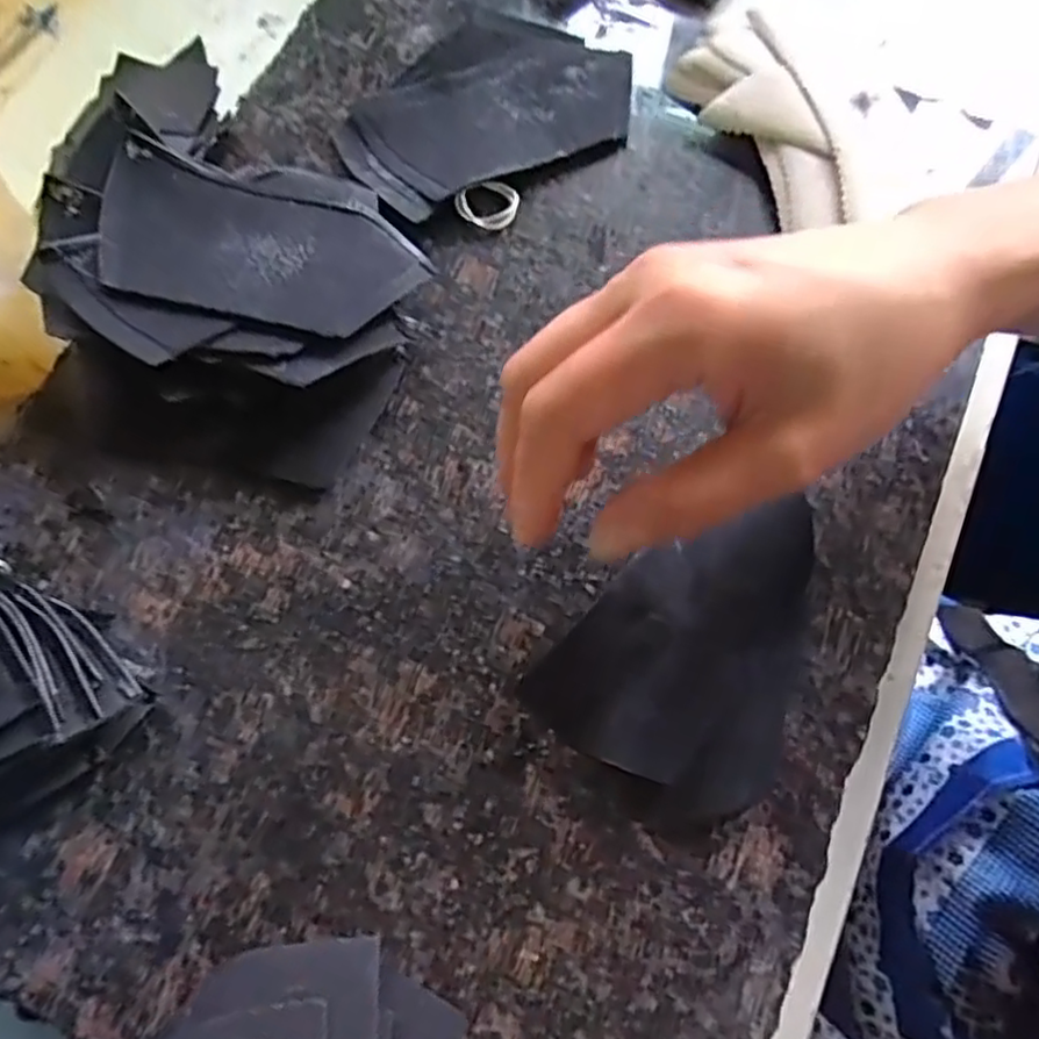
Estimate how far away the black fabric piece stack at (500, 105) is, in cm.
34.7
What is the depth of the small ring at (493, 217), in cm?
33.8
